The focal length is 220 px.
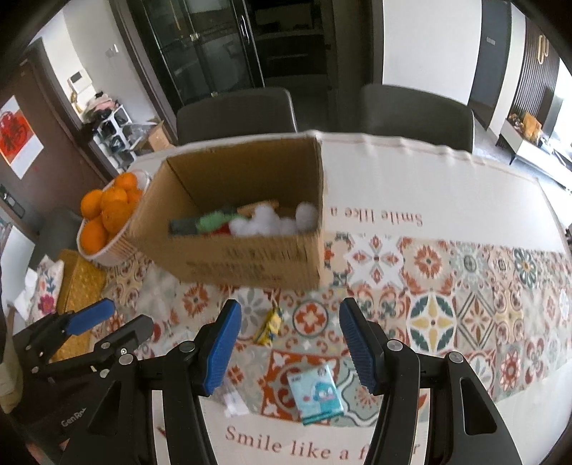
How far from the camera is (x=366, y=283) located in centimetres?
30.6

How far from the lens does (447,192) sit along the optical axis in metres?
0.364

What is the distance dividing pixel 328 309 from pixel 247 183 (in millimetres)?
222

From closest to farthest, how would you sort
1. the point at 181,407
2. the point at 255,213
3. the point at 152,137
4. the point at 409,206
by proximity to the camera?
the point at 181,407
the point at 255,213
the point at 409,206
the point at 152,137

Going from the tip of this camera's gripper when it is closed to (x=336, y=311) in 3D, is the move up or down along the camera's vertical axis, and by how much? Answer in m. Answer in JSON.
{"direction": "down", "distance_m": 0.054}

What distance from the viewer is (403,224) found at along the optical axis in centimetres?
34.4

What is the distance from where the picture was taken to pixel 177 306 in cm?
32.9

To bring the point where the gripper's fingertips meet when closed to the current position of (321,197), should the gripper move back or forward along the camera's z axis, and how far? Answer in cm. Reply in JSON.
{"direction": "forward", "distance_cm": 6.7}

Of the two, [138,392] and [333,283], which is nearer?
[138,392]

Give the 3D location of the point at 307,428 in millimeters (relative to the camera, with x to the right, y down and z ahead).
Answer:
(24, 240, 217)

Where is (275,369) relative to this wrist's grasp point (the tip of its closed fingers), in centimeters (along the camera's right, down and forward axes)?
(-2.0, 12.9, 13.6)

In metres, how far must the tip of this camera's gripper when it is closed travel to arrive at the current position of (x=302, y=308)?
0.182

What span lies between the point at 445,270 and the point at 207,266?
356mm

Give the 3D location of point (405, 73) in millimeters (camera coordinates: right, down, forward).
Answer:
(656, -970, 821)

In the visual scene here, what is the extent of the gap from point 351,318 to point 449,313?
280mm

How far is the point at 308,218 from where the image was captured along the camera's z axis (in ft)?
0.816

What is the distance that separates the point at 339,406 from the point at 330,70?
5.460 ft

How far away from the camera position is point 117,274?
15.05 inches

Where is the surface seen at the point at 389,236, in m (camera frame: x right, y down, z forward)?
(0.164, -0.016, 0.337)

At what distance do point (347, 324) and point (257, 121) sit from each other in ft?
1.864

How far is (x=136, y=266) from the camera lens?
38.4cm

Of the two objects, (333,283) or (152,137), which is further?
(152,137)

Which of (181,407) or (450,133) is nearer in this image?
(181,407)

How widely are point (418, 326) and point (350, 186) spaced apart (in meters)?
0.278

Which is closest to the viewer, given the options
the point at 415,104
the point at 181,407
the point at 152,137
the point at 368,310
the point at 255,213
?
the point at 181,407

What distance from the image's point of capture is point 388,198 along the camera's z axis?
1.233 feet

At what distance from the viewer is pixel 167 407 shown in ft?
0.144
